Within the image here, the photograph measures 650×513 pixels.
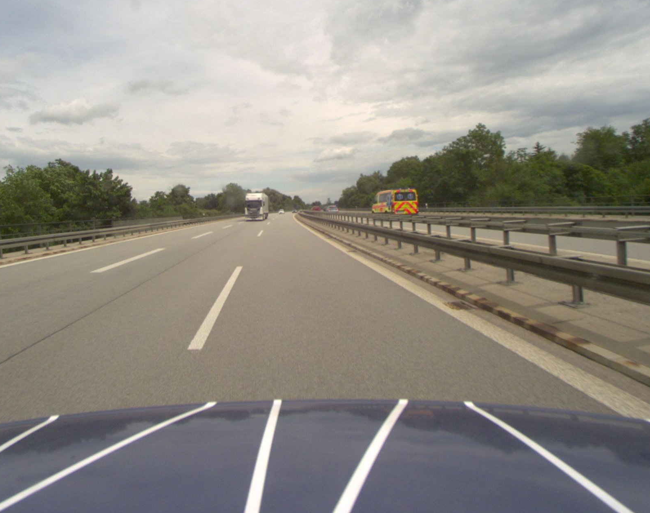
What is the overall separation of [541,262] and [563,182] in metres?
64.1

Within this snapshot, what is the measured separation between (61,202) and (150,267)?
51252 millimetres

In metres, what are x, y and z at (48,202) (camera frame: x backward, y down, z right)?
(-41.54, -6.49, -34.39)

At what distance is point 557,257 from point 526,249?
6.50 ft

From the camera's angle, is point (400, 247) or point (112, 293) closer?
point (112, 293)

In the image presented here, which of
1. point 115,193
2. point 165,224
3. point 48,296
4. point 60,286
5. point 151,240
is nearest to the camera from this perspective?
point 48,296

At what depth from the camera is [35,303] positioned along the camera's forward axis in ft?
21.6

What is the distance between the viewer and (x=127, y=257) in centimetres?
1309

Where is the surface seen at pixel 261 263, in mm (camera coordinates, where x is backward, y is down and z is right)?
(-11322, 200, -2013)

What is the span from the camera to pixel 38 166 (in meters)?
45.1

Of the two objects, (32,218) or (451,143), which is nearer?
(32,218)

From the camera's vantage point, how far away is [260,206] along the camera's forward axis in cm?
5004

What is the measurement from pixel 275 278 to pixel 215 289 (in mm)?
1615

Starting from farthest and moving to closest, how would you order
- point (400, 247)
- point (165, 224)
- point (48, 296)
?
point (165, 224) > point (400, 247) > point (48, 296)

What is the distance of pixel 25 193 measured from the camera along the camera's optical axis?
37.3 metres

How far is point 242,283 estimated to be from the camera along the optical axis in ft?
27.4

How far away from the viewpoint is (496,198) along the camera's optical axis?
156ft

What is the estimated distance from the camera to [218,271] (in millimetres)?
10067

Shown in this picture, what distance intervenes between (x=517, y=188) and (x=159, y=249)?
44.0 meters

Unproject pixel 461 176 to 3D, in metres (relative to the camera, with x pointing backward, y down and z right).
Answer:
(-67.17, -14.26, 23.06)

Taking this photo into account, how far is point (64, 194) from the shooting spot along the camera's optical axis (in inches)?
1805

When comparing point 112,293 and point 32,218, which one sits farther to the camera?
point 32,218

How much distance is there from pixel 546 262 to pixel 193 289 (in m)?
6.94
